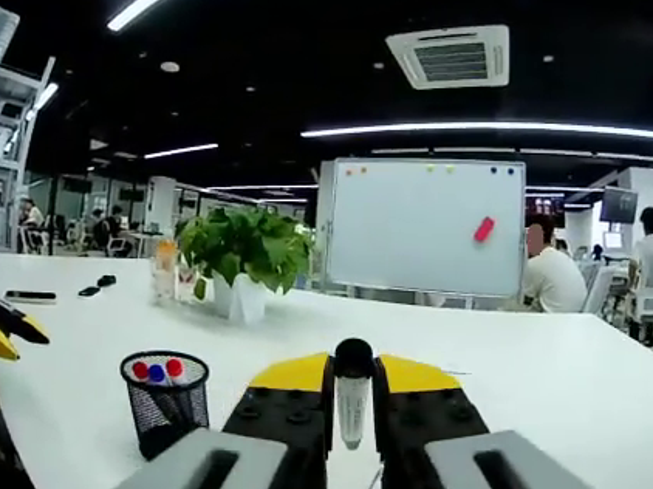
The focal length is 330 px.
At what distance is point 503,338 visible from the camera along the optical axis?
71.8cm

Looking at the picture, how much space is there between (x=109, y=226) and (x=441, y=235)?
5490 millimetres

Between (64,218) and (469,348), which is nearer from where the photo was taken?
(469,348)

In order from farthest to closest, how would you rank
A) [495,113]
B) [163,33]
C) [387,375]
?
[495,113], [163,33], [387,375]

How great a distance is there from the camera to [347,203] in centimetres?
154.7

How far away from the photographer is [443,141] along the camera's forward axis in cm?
449.3

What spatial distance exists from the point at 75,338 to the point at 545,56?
336.8 cm

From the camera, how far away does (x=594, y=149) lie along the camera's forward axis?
388.6cm

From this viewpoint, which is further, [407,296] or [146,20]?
[146,20]

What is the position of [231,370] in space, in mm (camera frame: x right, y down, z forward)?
(-158, 213, 502)

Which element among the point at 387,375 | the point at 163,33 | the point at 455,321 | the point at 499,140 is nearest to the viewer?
the point at 387,375

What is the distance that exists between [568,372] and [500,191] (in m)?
0.985

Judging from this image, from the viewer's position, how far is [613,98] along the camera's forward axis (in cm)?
224.4

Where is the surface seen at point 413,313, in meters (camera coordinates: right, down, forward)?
(0.287, 0.233, 1.046)

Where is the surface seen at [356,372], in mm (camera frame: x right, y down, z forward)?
(11, 49, 118)

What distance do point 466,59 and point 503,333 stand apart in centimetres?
232.9

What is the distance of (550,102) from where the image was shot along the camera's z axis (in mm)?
2786

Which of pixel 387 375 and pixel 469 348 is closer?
pixel 387 375

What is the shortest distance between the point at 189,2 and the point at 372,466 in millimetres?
2934

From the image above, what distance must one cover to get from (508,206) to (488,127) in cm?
311.3

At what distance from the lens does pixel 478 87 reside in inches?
111.59

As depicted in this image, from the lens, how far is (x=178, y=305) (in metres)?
0.887

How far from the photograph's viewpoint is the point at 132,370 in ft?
0.794
